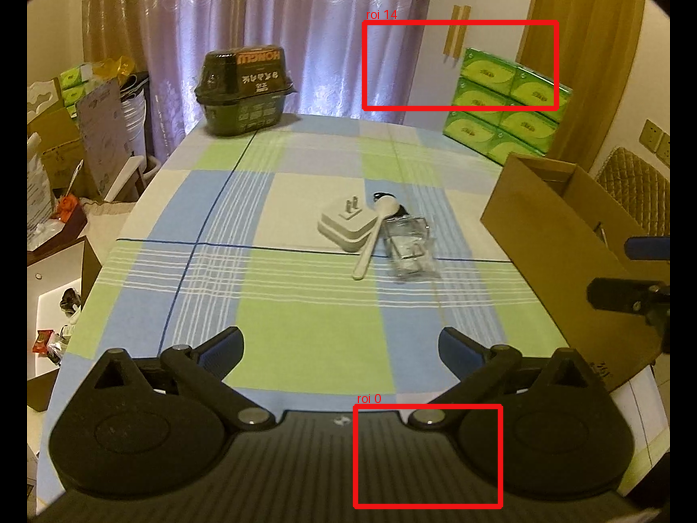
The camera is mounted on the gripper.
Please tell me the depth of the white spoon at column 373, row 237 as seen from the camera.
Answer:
36.5 centimetres, roughly.
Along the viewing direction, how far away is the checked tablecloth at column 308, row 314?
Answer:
Roughly 29.6 centimetres from the viewpoint.
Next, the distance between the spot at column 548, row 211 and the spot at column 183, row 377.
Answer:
The distance is about 40.2 centimetres.
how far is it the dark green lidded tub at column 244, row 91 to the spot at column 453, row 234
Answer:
That's roughly 44.0 centimetres.
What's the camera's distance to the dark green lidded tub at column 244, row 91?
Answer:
It's roughly 47.2 centimetres from the lens.
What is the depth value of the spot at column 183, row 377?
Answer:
Its depth is about 7.4 centimetres.
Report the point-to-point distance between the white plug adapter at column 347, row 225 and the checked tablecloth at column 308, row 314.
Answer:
Best guess: 11.9 centimetres.
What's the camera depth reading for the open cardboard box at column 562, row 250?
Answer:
Approximately 30.0 centimetres.
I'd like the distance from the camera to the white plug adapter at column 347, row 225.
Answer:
That's 35.7 centimetres.
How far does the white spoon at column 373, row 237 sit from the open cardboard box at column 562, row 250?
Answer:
Estimated: 24.4 centimetres.
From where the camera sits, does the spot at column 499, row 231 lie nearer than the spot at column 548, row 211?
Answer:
no
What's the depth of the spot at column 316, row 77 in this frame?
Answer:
Close to 133.1 centimetres.
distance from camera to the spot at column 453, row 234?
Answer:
That's 41.8 centimetres.
